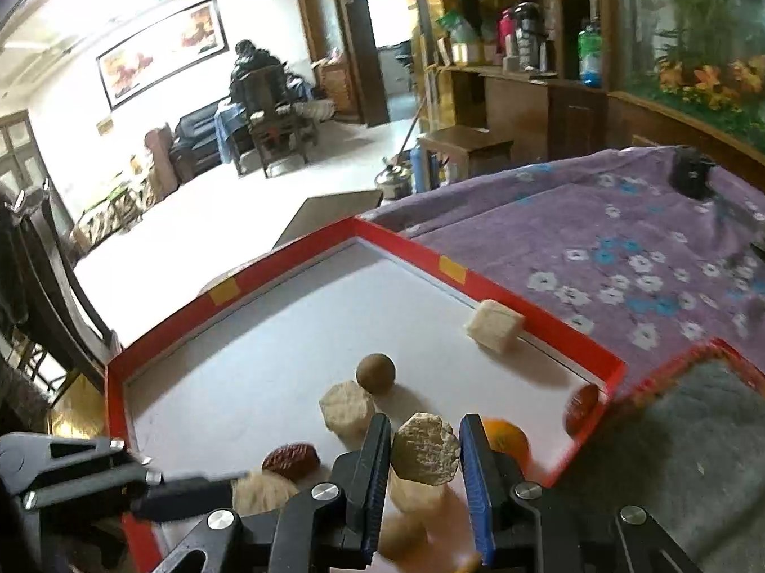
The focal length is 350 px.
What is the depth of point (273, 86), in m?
2.139
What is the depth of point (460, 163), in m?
1.230
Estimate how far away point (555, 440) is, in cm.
16.6
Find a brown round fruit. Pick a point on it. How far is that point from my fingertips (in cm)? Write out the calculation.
Where the fingertips would meet: at (422, 433), depth ~ 12.9 cm
Brown round fruit: at (376, 373), depth ~ 18.1 cm
Forward = object depth - fingertip depth = 18.1 - 12.9 = 5.2 cm
Right of the fingertips ~ -2.4 cm
Down from the fingertips ~ -1.8 cm
Straight-line distance = sqrt(forward**2 + right**2 + down**2) = sqrt(5.2**2 + (-2.4)**2 + (-1.8)**2) = 6.0 cm
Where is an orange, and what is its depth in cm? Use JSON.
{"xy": [504, 436], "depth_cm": 14.3}
